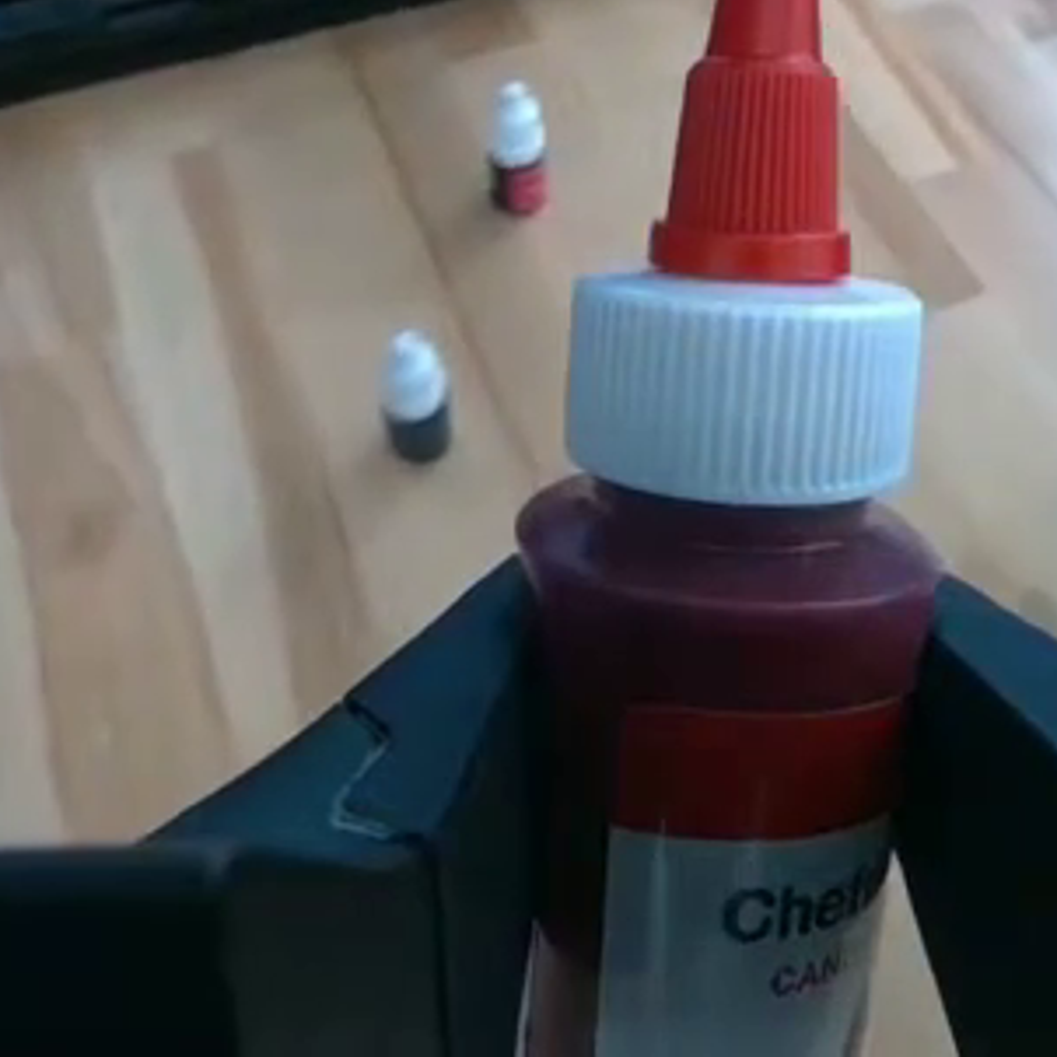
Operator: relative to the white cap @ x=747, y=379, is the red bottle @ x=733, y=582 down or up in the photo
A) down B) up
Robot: A) down
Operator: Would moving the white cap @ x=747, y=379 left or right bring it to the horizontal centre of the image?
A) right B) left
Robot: B) left
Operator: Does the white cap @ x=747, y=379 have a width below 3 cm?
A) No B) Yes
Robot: B) Yes
